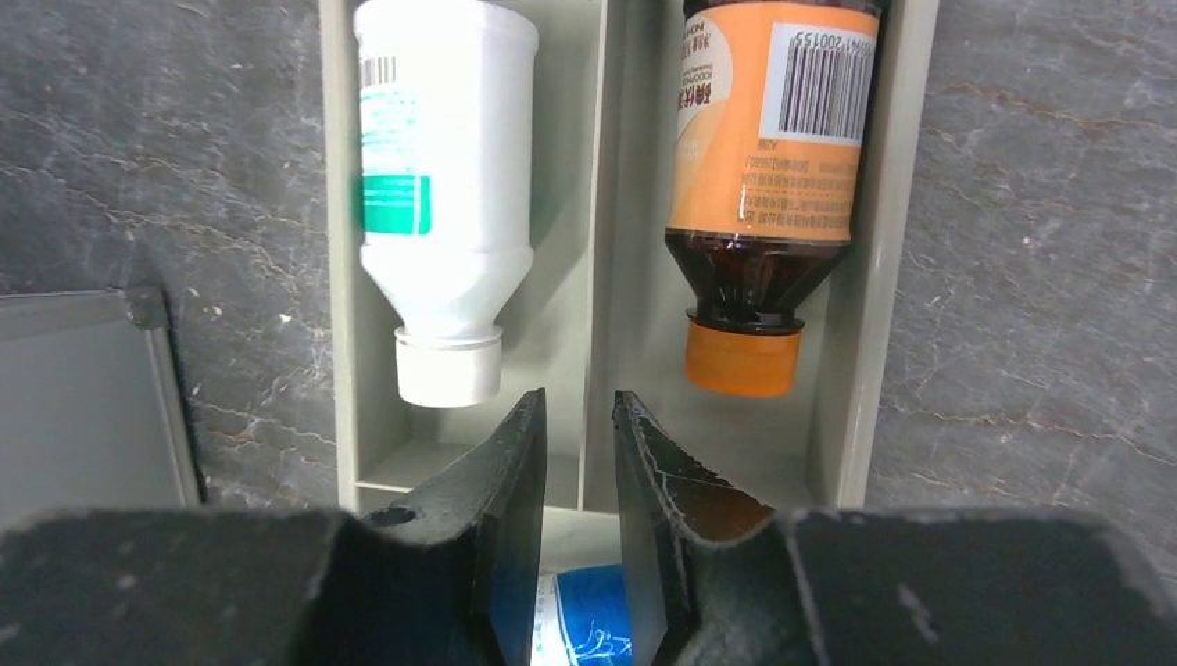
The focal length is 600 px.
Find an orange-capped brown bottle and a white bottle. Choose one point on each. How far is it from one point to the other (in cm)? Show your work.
Orange-capped brown bottle: at (777, 56), depth ≈ 12.3 cm
White bottle: at (447, 49), depth ≈ 13.5 cm
Difference in the image plane ≈ 7.1 cm
Depth difference = 13.5 − 12.3 = 1.2 cm
Total distance = √(difference in the image plane² + depth difference²) = √(7.1² + 1.2²) = 7.2 cm
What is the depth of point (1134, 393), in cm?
16.6
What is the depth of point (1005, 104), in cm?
15.8
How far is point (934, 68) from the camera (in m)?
0.159
